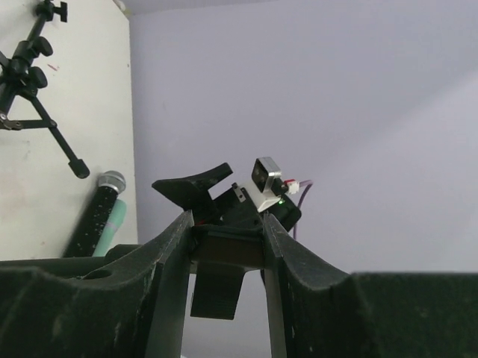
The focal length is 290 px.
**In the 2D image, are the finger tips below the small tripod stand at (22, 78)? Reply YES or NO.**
YES

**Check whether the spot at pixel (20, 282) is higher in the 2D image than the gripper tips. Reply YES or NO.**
NO

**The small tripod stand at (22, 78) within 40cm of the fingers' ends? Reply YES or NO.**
YES

